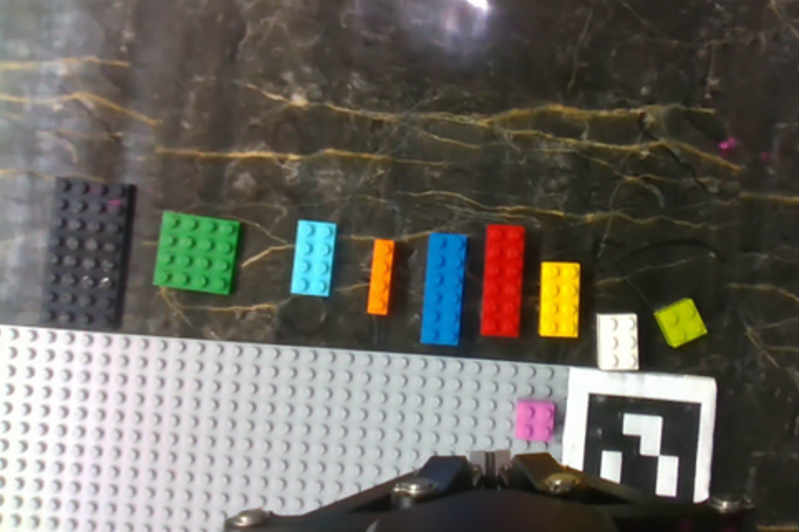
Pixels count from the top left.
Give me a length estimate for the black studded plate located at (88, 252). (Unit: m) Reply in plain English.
Somewhere around 0.06 m.
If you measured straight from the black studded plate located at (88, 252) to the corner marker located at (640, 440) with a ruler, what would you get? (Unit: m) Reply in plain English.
That's roughly 0.25 m.
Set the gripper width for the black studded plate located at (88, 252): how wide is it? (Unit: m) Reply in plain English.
0.03 m or so.
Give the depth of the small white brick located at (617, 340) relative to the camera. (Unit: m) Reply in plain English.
Its depth is about 0.33 m.
